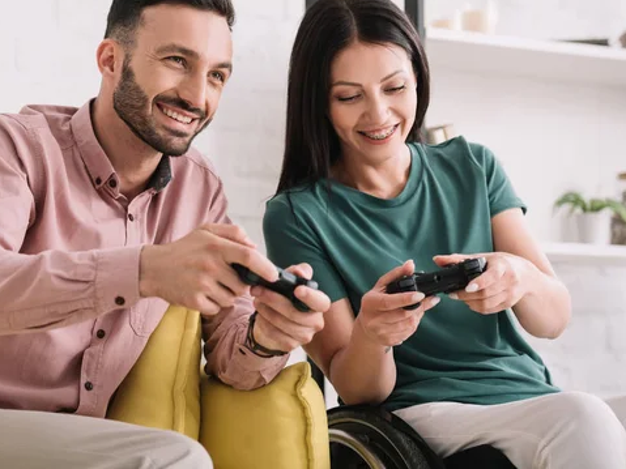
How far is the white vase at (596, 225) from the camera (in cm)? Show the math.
Edges: (576, 226), (611, 226)
Actual span ≈ 10.0 cm
Span in the image = 611 − 576 = 35 px
Focal length ≈ 980 px
Depth = focal length × actual span / span in the image = 980 × 10.0 / 35 = 280.0 cm
